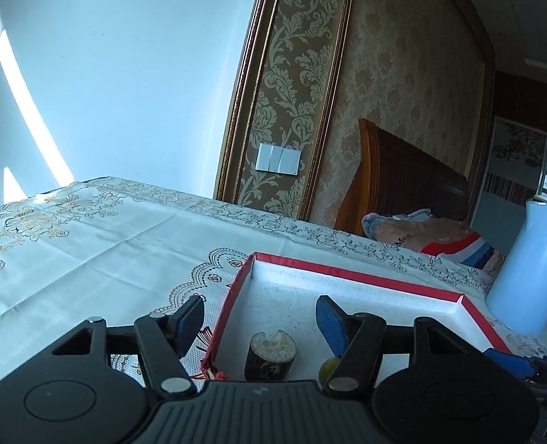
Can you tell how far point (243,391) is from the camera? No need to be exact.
approximately 5 cm
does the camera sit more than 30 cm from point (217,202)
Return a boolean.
true
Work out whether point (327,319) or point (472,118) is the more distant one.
point (472,118)
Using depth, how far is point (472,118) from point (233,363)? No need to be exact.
approximately 285 cm
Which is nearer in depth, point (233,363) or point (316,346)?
point (233,363)
